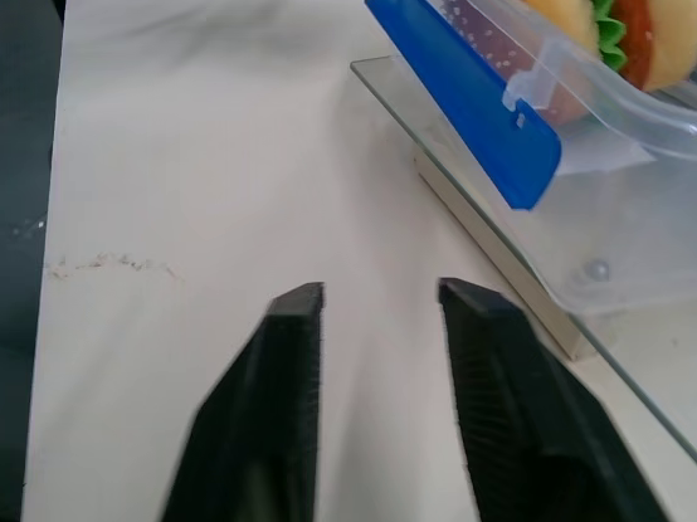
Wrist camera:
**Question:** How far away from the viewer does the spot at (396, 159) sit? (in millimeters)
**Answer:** 264 millimeters from the camera.

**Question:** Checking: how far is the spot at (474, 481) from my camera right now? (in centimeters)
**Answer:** Estimated at 7.8 centimeters.

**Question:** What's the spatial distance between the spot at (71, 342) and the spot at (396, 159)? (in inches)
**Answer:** Looks like 6.8 inches.

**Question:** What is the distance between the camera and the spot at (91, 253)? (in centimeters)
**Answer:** I'd say 22.4 centimeters.

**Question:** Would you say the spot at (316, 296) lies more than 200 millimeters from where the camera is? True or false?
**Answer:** False.

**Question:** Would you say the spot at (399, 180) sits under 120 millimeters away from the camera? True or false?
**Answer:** False.

